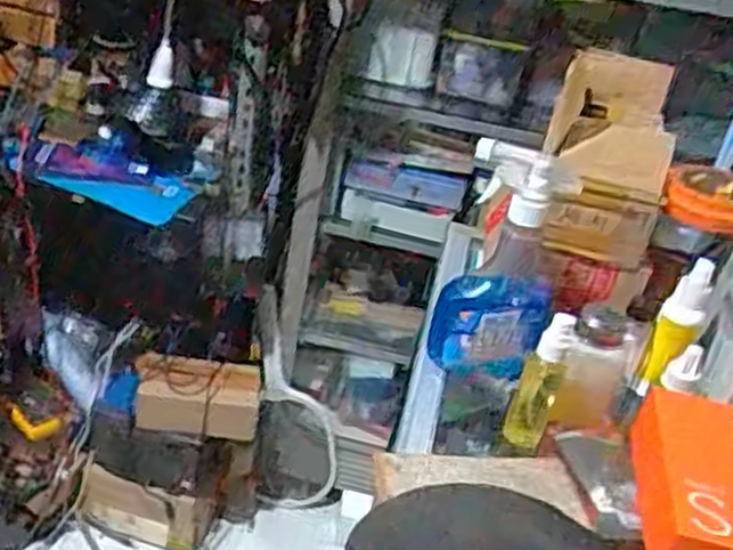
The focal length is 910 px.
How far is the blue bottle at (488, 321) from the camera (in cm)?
81.0
